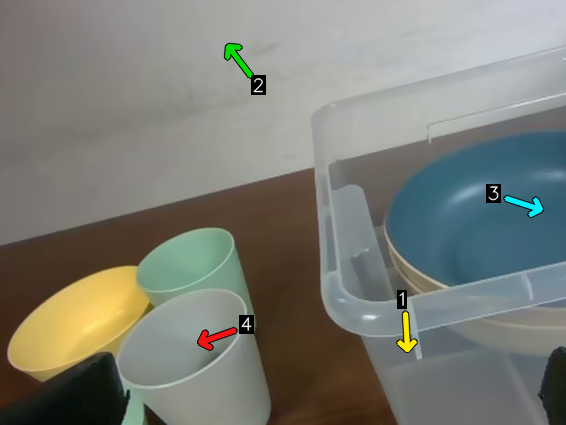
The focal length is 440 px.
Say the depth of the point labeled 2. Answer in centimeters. 55.3 cm
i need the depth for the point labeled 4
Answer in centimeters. 30.1 cm
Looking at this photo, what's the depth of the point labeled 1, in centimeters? 18.0 cm
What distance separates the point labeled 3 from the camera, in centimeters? 33.5 cm
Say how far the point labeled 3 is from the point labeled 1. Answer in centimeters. 22.9 cm
